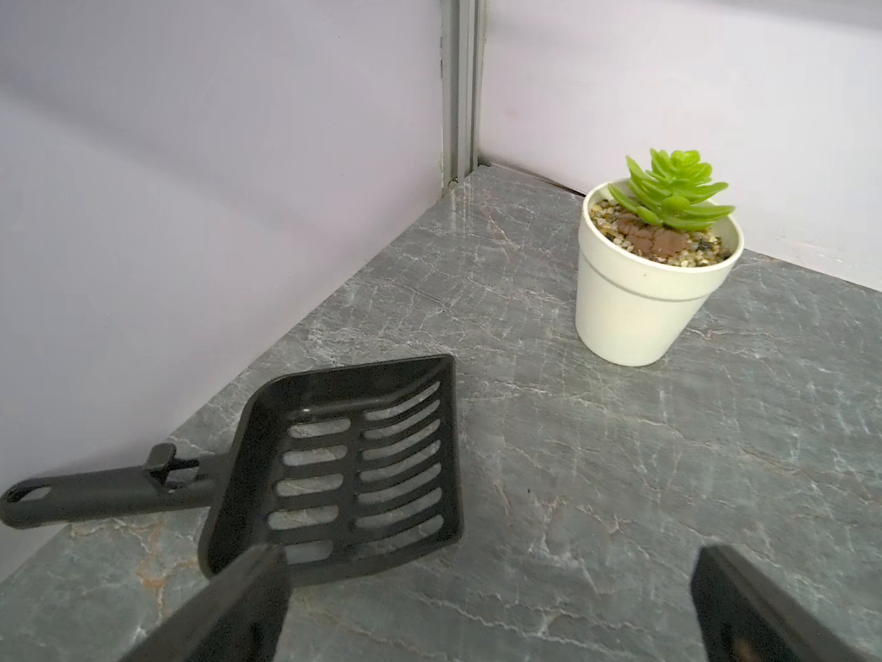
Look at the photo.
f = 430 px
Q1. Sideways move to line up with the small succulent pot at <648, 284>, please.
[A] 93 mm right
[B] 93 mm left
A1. A

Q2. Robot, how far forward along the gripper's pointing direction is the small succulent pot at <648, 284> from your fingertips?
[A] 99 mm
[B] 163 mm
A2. B

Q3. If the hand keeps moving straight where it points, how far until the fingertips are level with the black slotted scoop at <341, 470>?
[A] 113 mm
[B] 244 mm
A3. A

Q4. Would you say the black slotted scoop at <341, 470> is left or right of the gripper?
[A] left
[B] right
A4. A

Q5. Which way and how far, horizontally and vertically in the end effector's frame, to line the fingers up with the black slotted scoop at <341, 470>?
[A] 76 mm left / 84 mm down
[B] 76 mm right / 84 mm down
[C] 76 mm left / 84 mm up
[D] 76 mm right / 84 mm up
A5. A

